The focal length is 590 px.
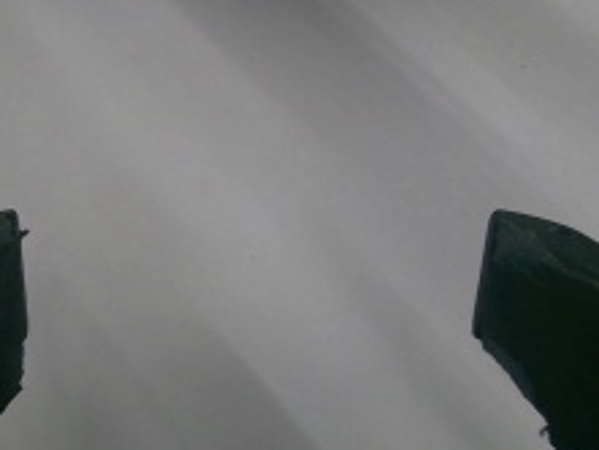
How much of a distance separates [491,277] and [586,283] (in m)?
0.02

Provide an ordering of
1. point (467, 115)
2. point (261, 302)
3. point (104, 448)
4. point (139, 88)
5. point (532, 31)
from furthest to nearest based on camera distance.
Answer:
point (532, 31), point (467, 115), point (139, 88), point (261, 302), point (104, 448)

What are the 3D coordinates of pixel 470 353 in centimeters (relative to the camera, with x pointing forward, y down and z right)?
(15.7, 3.2, 4.1)

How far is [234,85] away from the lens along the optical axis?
0.18m

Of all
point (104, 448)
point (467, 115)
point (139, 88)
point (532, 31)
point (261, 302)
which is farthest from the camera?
point (532, 31)

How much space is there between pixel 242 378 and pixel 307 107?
0.298 ft

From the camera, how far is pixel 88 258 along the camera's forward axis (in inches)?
5.09

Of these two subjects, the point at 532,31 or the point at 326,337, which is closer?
the point at 326,337

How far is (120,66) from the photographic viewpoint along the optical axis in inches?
6.50

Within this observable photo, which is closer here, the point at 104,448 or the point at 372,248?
the point at 104,448

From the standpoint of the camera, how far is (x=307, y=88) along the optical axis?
190 millimetres

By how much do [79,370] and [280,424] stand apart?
4.4cm

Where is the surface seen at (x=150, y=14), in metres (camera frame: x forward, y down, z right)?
(0.182, -0.068, -0.048)

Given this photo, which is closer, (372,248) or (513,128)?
(372,248)

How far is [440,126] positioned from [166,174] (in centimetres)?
9.8

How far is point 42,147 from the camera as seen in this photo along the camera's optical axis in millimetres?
140

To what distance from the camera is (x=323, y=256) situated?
0.16 metres

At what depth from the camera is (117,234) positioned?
0.14 metres

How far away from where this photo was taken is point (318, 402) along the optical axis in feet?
0.44

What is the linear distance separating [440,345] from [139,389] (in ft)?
0.25

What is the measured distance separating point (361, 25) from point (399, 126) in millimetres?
49

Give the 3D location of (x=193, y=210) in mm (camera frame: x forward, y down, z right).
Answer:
(148, -4, -27)

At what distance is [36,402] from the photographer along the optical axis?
0.359 feet
